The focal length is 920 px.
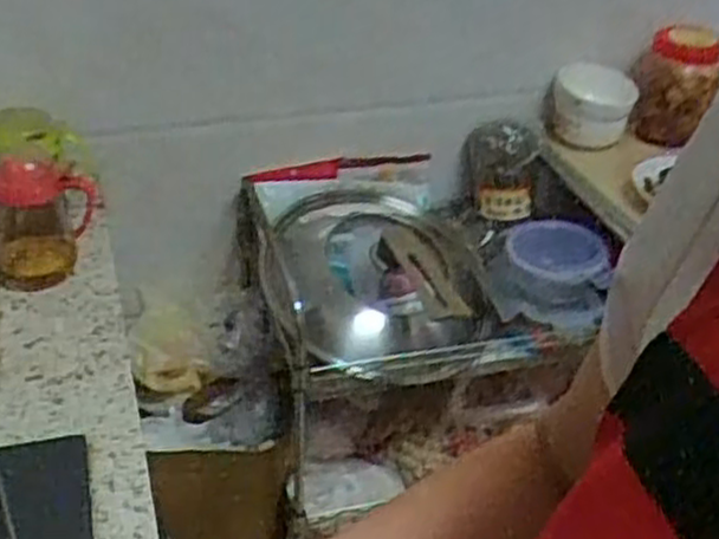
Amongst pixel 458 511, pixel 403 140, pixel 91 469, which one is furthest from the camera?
pixel 403 140

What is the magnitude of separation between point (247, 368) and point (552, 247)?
17.20 inches

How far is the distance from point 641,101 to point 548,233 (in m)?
0.27

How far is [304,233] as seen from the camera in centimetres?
125.0

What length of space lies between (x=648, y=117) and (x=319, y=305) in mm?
546

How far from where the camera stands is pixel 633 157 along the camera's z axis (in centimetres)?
133.5

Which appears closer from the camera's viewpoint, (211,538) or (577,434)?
(577,434)

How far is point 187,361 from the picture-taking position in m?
1.25

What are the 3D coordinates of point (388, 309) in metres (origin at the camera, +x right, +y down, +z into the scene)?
(0.038, 0.052, 1.213)

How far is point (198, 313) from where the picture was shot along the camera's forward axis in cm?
125.4

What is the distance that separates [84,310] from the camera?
3.346 ft

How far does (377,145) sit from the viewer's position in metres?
1.32

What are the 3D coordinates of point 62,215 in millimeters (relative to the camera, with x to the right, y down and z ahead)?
(-344, -62, 1052)

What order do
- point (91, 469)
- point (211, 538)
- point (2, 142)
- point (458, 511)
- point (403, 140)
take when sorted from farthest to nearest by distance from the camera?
1. point (403, 140)
2. point (211, 538)
3. point (2, 142)
4. point (91, 469)
5. point (458, 511)

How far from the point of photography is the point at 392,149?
1327 millimetres

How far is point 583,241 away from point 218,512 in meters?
0.58

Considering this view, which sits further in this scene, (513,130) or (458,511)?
(513,130)

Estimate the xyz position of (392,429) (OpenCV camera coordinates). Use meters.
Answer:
(0.046, 0.229, 1.322)

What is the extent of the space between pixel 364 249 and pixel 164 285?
0.29 meters

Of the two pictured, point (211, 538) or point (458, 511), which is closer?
point (458, 511)

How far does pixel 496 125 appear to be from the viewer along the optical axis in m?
1.32

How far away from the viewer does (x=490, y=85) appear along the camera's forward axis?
1.30 meters

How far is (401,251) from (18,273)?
0.49 m
